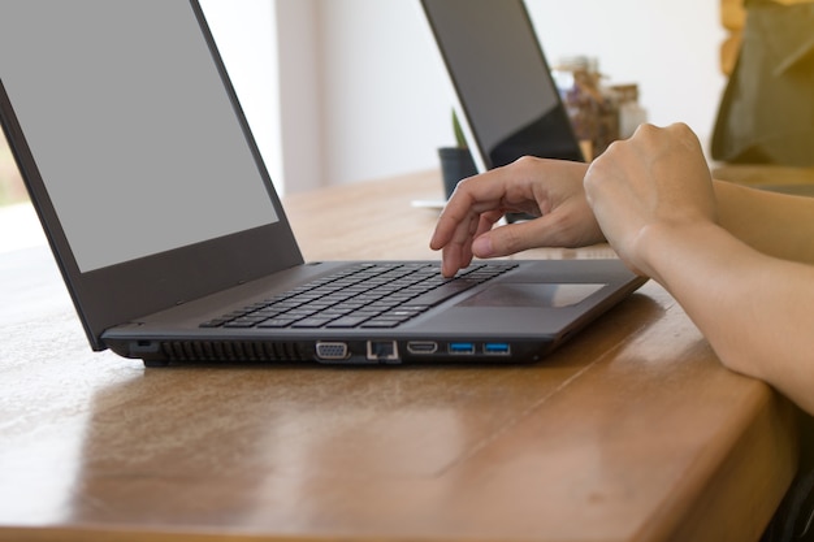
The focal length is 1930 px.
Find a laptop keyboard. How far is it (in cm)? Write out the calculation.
Location: (362, 296)
Edge pixels: (200, 325), (515, 265)
Apparent size = √((515 - 200)² + (325 - 265)²) = 321 px
Actual size ≈ 17.2 cm
Depth = focal length · actual size / apparent size = 1930 · 17.2 / 321 = 103.4 cm
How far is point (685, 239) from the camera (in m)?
0.96
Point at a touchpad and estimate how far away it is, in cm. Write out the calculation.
Location: (532, 295)
Edge pixels: (459, 303), (603, 285)
Apparent size = √((603 - 459)² + (303 - 285)²) = 145 px
Actual size ≈ 7.8 cm
Depth = focal length · actual size / apparent size = 1930 · 7.8 / 145 = 103.8 cm
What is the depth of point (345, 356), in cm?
93.2
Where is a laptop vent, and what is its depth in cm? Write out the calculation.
Location: (232, 351)
Edge pixels: (161, 350), (311, 356)
Apparent size = √((311 - 161)² + (356 - 350)²) = 150 px
Actual size ≈ 7.4 cm
Depth = focal length · actual size / apparent size = 1930 · 7.4 / 150 = 95.2 cm
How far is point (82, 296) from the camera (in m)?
0.98
